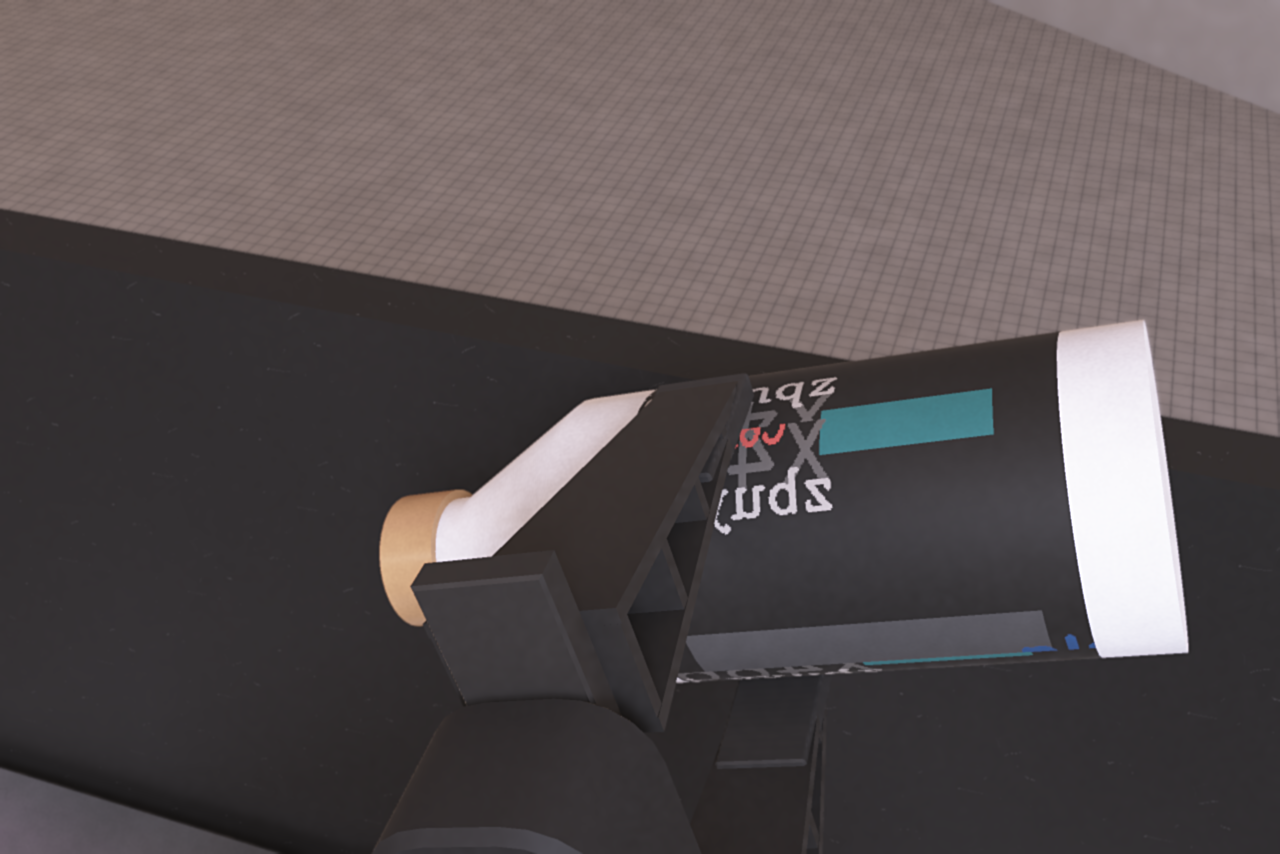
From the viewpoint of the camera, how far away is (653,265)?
243.9 cm

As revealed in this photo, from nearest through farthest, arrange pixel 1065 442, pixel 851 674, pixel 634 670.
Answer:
pixel 634 670
pixel 1065 442
pixel 851 674

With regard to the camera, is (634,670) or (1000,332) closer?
(634,670)

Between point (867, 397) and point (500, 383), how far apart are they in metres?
0.133

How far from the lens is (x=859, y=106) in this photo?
2.942 meters

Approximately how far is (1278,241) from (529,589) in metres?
2.602

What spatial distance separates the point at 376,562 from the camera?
1.395ft

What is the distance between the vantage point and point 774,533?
25.4 centimetres

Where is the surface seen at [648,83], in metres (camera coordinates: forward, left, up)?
(3.048, -0.019, 0.758)

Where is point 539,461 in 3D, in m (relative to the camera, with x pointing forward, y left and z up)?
(0.283, 0.021, -0.007)

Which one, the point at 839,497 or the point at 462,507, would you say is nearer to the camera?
the point at 839,497

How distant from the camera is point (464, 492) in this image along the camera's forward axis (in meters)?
0.317

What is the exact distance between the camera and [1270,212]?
2561 mm

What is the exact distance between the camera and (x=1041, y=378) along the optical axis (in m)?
0.245

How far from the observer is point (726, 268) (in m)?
2.428

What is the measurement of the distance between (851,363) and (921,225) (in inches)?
92.22

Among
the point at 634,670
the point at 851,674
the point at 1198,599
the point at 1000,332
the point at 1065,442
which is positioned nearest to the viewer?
the point at 634,670

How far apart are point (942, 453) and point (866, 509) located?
0.017 meters

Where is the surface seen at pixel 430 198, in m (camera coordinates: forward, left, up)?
(2.643, 0.401, 0.437)

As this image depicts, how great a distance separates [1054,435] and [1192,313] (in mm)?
2234

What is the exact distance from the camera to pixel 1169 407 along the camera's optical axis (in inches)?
82.42

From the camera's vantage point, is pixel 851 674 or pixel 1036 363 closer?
pixel 1036 363

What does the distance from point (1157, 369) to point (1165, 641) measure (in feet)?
6.766
